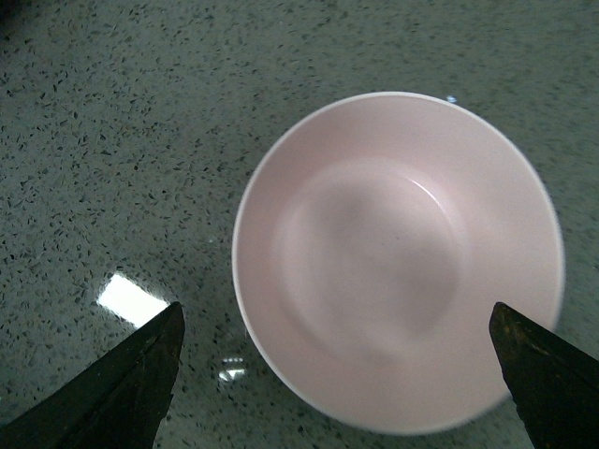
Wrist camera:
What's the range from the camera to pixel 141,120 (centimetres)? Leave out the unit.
17.2

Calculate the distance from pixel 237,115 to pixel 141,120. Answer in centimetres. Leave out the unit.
4.4

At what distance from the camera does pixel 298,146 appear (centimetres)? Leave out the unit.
14.1

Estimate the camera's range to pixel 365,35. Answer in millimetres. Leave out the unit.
187

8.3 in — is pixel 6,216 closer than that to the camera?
yes

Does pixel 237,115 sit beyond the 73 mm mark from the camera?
yes

